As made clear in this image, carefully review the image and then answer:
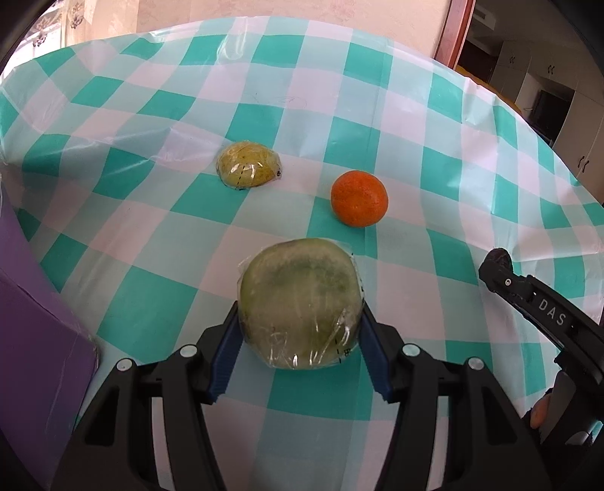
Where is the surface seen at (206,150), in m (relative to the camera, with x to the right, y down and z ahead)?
(-0.099, -0.104, 0.215)

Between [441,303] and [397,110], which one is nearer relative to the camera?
[441,303]

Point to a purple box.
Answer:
(34, 340)

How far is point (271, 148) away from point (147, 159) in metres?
0.136

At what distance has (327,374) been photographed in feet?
0.370

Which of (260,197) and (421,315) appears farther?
(260,197)

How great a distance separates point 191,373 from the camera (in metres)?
0.064

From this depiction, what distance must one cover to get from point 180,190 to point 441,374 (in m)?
0.221

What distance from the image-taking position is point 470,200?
0.228 meters

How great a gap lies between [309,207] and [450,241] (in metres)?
0.146

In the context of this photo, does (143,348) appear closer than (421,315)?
Yes

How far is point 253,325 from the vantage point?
0.091 m

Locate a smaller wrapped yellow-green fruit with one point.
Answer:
[249,169]

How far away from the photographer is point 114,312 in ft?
0.353

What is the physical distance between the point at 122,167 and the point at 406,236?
0.931 ft

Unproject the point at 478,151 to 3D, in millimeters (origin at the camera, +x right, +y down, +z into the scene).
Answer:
(229, -126, 216)

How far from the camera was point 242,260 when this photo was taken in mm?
150

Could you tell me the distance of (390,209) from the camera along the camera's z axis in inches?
8.30

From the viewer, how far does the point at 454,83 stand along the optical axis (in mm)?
202
